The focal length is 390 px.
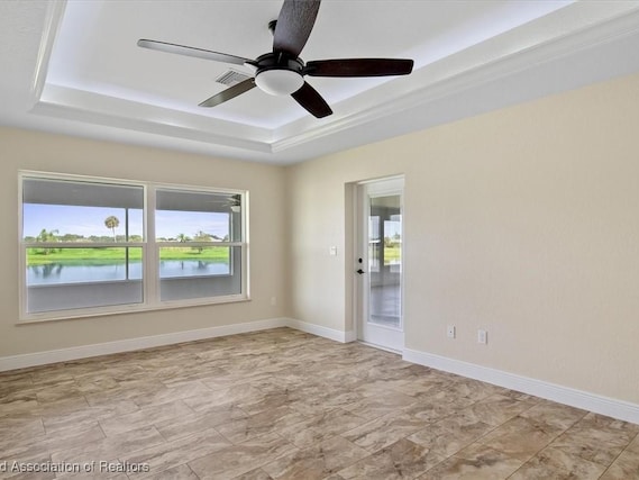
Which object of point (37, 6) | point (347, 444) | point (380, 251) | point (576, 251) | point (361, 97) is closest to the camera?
point (37, 6)

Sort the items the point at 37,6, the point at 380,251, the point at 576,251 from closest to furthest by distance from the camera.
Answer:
the point at 37,6, the point at 576,251, the point at 380,251

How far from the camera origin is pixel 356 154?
4.94 metres

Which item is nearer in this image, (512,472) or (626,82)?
(512,472)

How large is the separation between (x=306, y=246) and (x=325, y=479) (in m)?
3.81

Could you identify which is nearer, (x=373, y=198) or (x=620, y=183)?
(x=620, y=183)

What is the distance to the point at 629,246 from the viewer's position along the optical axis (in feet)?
9.56

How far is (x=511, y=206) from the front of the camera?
11.6 feet

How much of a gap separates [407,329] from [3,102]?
440 centimetres

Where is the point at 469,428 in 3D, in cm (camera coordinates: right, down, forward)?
(105, 132, 278)

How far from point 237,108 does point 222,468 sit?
3522mm

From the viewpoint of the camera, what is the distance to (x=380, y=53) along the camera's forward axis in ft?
10.4

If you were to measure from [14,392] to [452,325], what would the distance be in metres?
4.06

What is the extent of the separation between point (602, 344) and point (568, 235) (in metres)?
0.85

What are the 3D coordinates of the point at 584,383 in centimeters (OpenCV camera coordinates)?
(204, 111, 311)

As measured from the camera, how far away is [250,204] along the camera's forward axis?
5.74 metres

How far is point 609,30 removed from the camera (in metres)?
2.36

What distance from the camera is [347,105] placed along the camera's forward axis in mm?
4010

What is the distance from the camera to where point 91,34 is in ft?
9.05

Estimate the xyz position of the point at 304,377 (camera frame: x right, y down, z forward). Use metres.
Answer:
(-0.15, 1.33, 3.81)

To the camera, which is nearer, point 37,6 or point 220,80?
point 37,6

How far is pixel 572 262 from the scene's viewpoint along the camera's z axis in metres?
3.18

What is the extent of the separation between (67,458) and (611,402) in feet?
12.3
